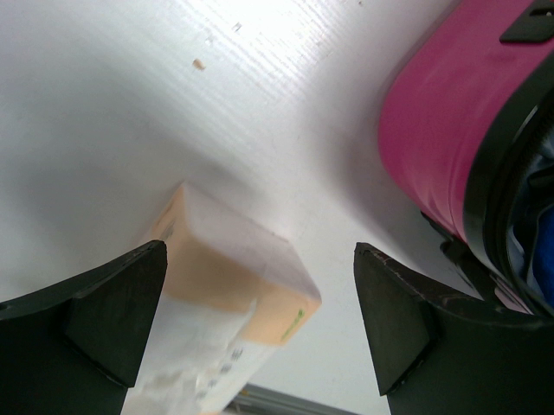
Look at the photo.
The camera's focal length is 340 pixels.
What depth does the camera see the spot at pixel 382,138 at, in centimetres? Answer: 23.0 cm
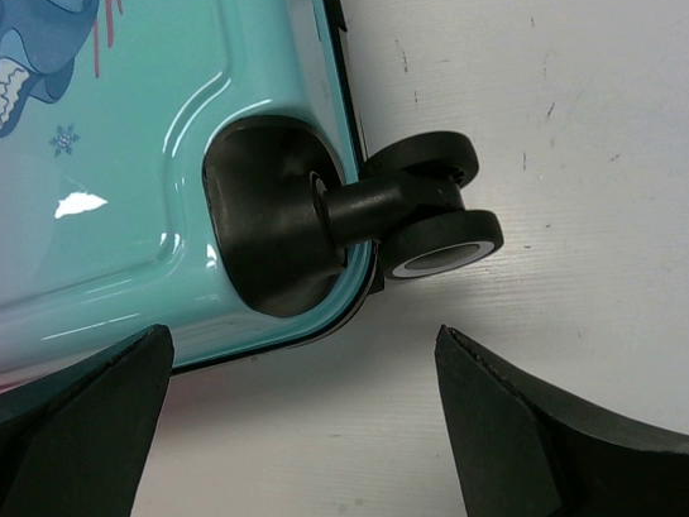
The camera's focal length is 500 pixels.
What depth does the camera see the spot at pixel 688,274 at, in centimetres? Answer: 35.4 cm
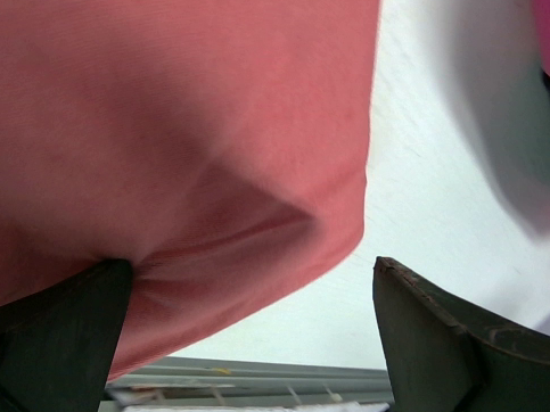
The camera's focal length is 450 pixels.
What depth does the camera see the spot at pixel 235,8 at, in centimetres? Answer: 11.2 cm
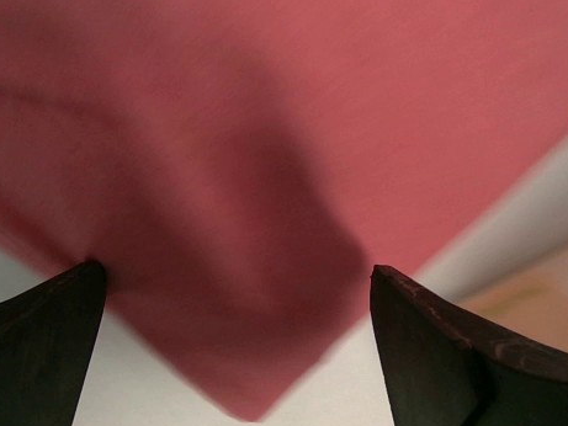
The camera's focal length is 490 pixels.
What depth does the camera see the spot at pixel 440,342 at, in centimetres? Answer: 9.4 cm
